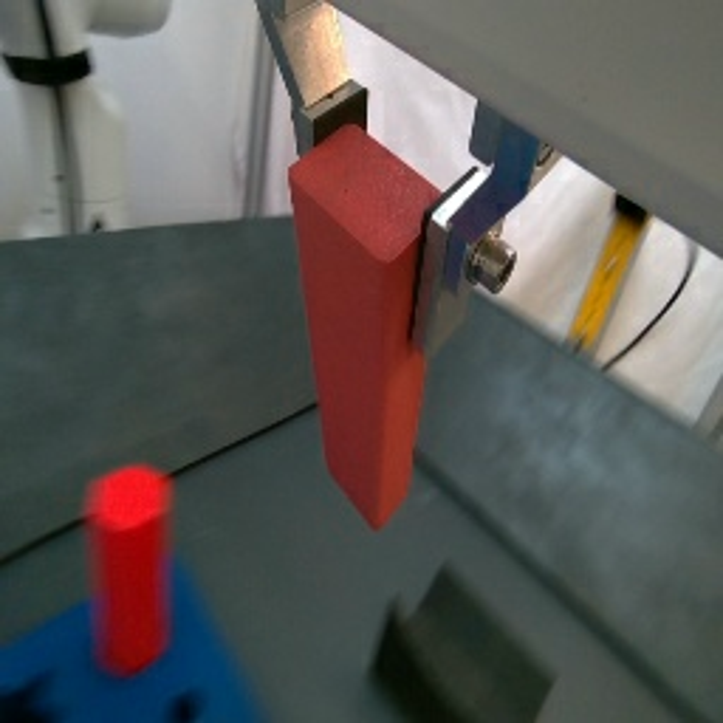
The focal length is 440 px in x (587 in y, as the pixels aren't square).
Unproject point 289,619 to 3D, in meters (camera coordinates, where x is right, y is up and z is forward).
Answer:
(-0.058, -0.175, 0.402)

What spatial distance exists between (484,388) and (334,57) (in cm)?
50.9

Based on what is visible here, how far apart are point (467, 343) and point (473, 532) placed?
0.198 m

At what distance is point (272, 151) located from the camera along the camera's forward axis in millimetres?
1023

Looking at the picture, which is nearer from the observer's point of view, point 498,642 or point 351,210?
point 351,210

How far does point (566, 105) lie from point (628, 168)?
1.1cm

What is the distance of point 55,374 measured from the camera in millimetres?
413

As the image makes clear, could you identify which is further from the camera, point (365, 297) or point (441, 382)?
point (441, 382)

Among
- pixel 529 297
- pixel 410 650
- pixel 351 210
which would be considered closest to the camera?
pixel 351 210

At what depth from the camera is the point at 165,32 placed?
86.4 centimetres

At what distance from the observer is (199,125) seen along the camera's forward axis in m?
0.979

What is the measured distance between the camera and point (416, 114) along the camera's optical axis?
2.569 ft

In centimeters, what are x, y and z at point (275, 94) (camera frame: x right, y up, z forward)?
(-17.3, 45.1, 97.9)

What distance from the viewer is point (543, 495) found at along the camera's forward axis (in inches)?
20.75

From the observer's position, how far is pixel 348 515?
1.654ft

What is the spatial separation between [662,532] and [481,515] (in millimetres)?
191

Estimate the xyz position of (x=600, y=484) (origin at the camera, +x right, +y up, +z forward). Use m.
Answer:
(0.288, -0.105, 0.512)

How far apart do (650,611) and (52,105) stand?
771mm

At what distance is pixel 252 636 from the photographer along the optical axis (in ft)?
1.255

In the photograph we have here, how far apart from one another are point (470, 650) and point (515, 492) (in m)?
0.178

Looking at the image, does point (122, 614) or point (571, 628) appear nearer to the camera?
point (122, 614)

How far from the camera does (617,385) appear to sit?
21.38 inches

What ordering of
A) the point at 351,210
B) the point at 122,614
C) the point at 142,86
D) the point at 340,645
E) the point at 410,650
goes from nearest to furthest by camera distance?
the point at 351,210
the point at 122,614
the point at 410,650
the point at 340,645
the point at 142,86
